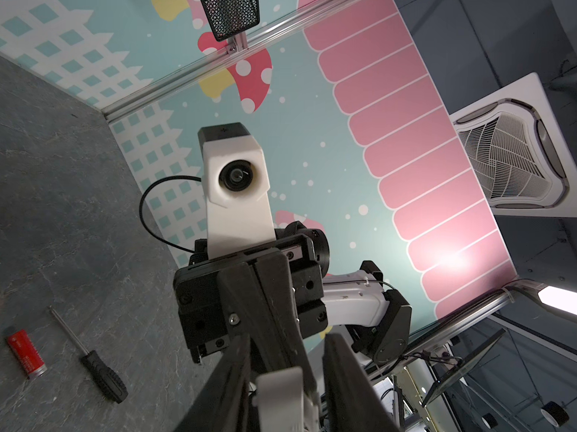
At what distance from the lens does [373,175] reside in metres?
0.779

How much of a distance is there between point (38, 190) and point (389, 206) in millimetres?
805

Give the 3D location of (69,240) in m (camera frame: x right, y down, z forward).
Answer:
(-0.333, 0.035, 0.371)

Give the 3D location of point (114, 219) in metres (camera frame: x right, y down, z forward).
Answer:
(-0.355, 0.007, 0.502)

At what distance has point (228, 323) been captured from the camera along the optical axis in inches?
5.82

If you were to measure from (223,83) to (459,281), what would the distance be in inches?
36.86

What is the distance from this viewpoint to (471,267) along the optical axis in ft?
2.629

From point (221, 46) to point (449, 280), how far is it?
0.966m

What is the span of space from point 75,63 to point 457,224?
1.087m

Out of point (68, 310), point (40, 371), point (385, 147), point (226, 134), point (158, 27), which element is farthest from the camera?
point (385, 147)

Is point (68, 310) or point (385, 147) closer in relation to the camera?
point (68, 310)

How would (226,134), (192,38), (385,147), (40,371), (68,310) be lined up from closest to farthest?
(226,134)
(40,371)
(68,310)
(192,38)
(385,147)

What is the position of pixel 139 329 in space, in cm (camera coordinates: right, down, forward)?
(-26.0, 18.5, 43.3)

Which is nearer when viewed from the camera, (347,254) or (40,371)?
(40,371)

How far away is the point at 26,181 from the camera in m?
0.343

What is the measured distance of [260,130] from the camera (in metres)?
0.766

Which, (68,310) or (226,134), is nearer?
(226,134)

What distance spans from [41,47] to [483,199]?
117.1 centimetres

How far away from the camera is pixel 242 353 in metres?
0.083

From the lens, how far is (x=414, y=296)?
79.3 cm

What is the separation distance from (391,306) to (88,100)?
842 mm

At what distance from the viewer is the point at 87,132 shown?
1.787 feet

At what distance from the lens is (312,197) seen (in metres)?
0.775
